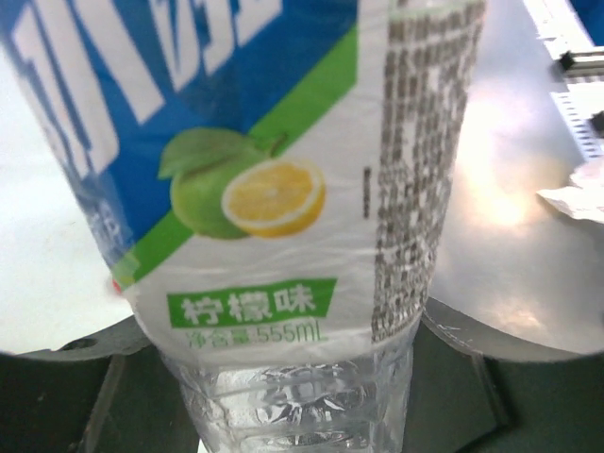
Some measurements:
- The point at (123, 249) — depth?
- 63 millimeters.
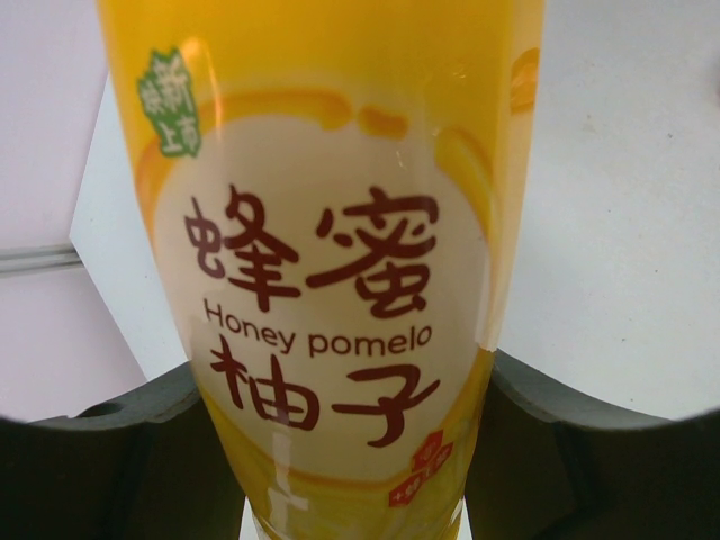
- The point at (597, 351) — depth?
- 261 millimeters.
